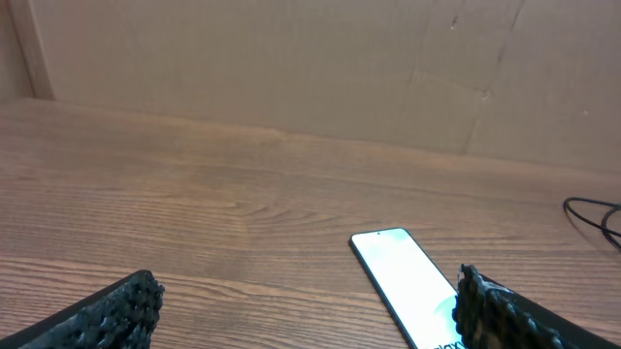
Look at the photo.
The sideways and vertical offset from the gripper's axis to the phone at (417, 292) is 10.2 cm right and 16.0 cm down.
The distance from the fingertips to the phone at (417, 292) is 24.1 cm.
